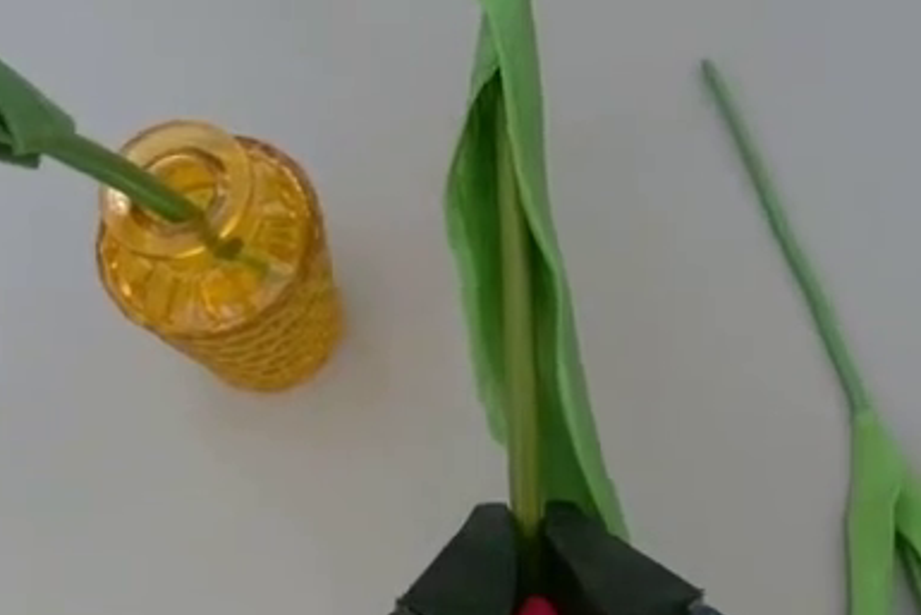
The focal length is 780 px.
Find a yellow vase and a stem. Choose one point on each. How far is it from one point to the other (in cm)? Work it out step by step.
Yellow vase: at (238, 300), depth ≈ 23.2 cm
Stem: at (816, 300), depth ≈ 30.5 cm
Gap in the image plane ≈ 20.8 cm
Depth gap = 30.5 - 23.2 = 7.3 cm
Straight-line distance = √(gap in the image plane² + depth gap²) = √(20.8² + 7.3²) = 22.0 cm
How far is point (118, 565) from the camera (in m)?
0.292
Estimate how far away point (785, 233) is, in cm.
31.5
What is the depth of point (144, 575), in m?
0.290
